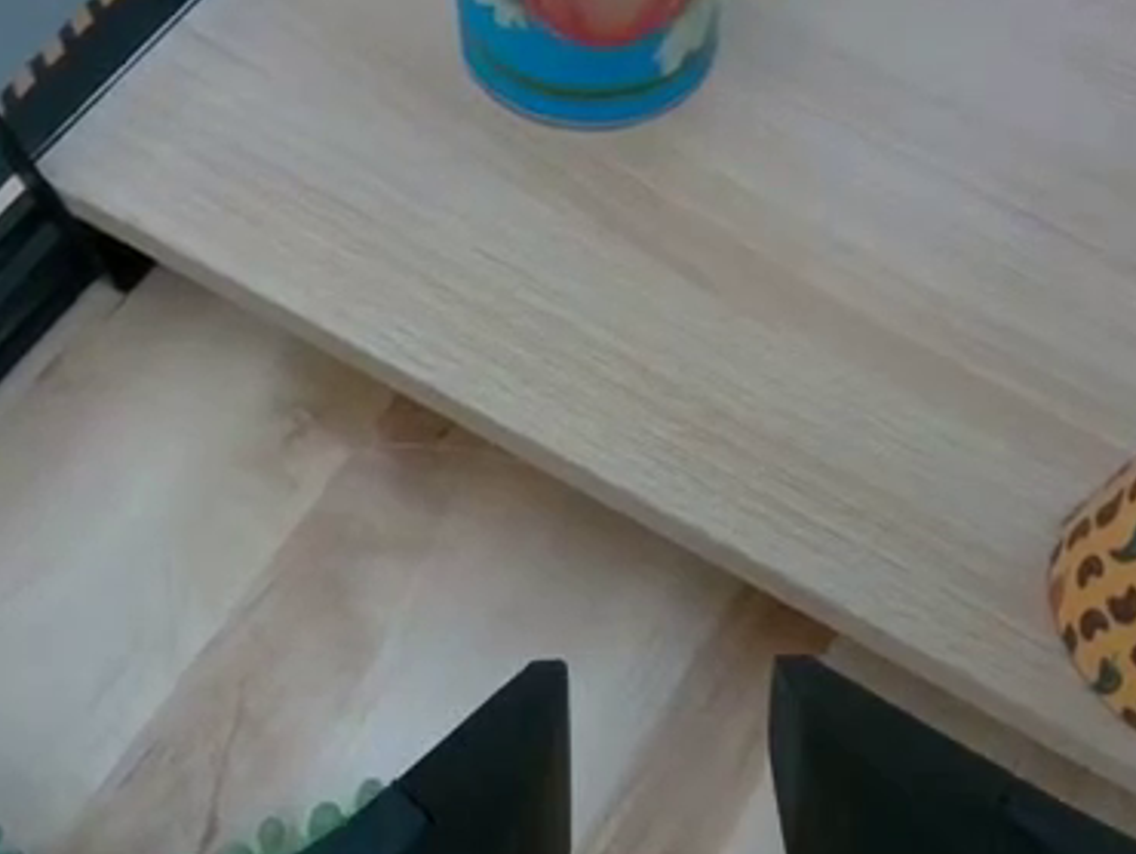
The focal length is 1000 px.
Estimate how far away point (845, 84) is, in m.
0.25
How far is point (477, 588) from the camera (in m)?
0.25
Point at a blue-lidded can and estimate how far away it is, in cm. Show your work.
Pixel: (584, 38)
Edges: (465, 47), (713, 47)
Apparent span = 713 - 465 = 248 px
Physical span ≈ 6.1 cm
Distance = focal length * physical span / apparent span = 1000 * 6.1 / 248 = 24.6 cm
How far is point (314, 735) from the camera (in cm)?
23.8
